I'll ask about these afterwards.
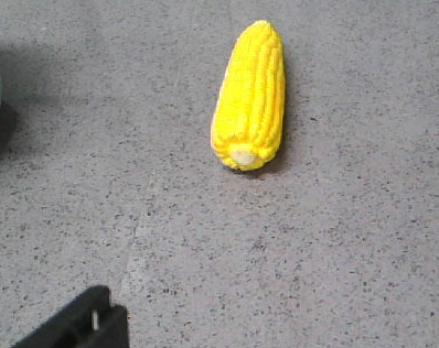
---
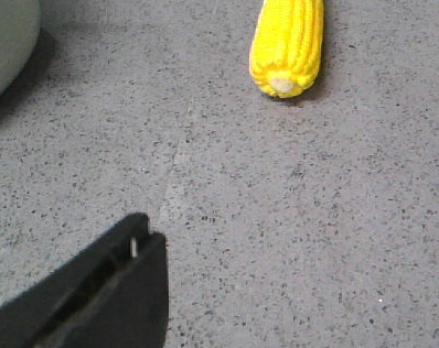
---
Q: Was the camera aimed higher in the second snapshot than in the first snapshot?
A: no
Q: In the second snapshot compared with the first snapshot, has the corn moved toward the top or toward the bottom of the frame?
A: toward the top
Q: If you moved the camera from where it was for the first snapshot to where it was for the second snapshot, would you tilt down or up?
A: down
